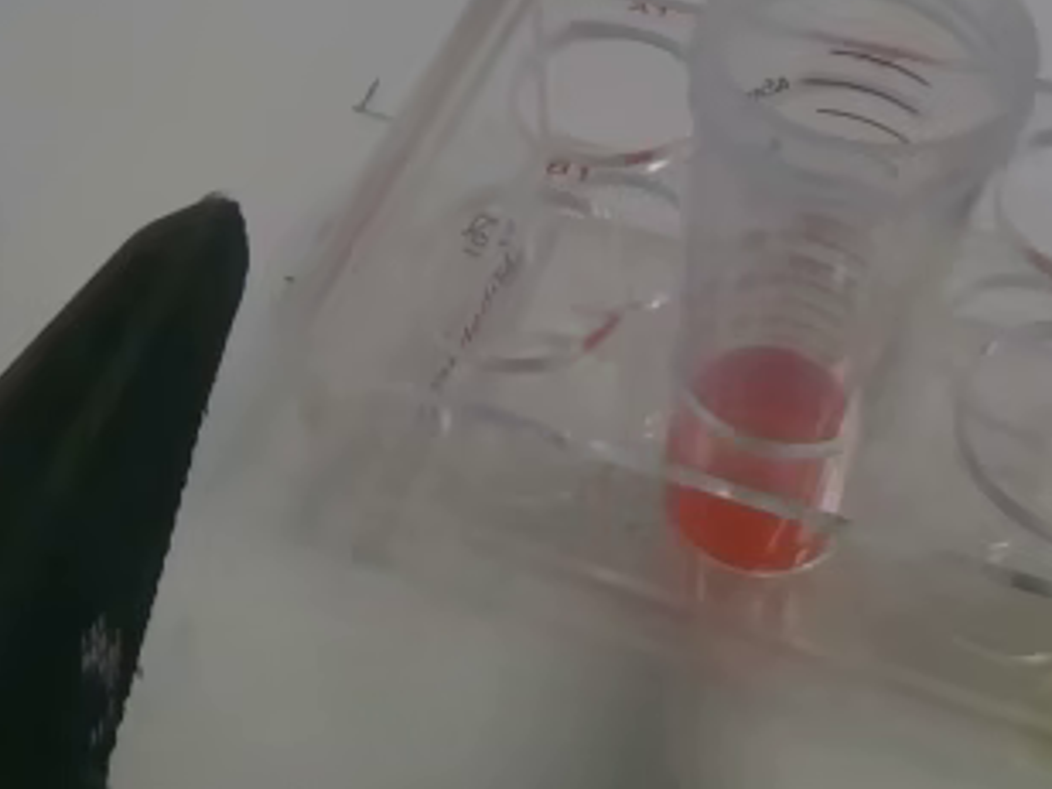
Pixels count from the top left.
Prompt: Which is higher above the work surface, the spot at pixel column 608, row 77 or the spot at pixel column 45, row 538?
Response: The spot at pixel column 45, row 538.

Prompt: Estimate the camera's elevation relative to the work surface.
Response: 18.9 cm.

